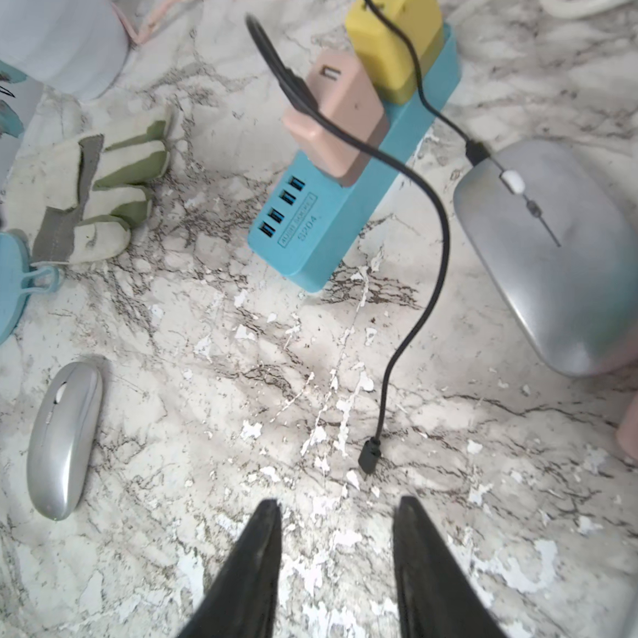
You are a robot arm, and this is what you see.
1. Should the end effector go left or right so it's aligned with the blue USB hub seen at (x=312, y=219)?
left
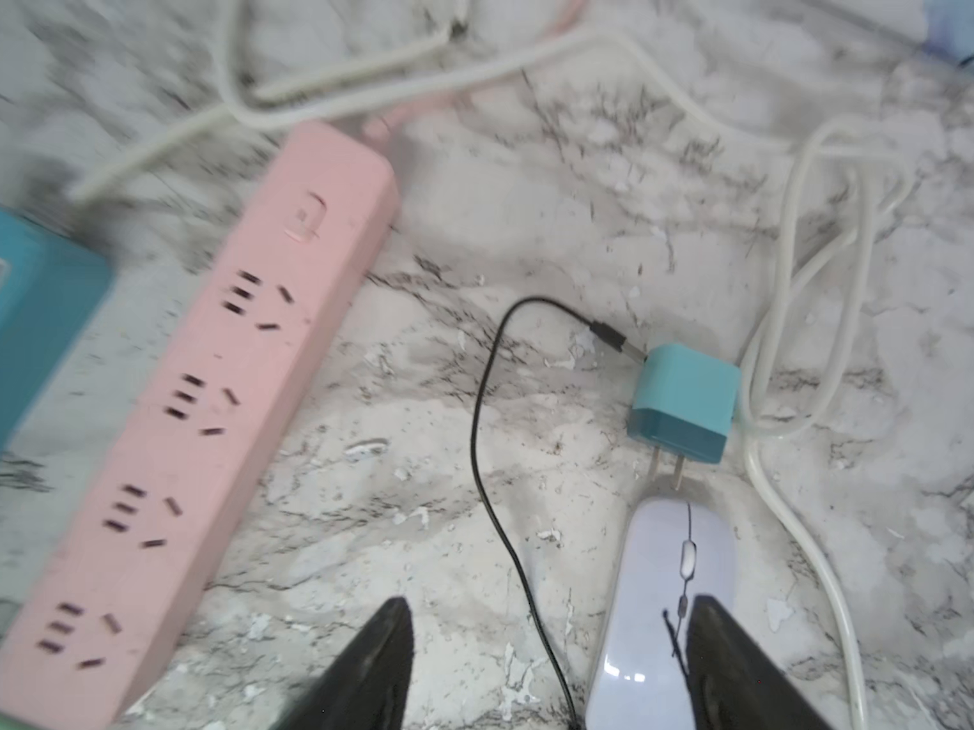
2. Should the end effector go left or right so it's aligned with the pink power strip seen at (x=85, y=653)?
left
